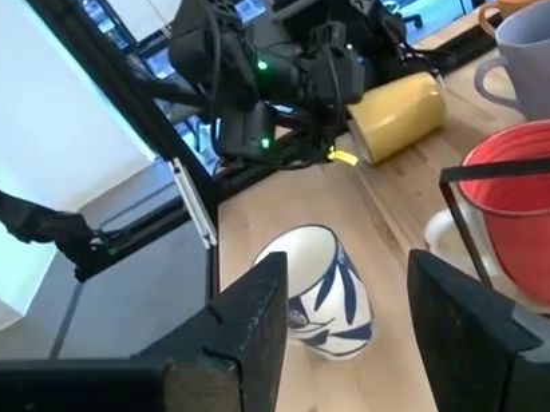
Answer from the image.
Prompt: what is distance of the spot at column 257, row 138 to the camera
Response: 47.0 cm

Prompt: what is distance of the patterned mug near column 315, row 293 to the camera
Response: 33.0 cm

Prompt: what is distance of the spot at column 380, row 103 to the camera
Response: 56.8 cm

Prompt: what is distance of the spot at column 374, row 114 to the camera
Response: 56.6 cm

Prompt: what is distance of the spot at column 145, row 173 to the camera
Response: 358.2 cm

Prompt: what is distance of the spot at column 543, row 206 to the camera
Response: 23.0 cm

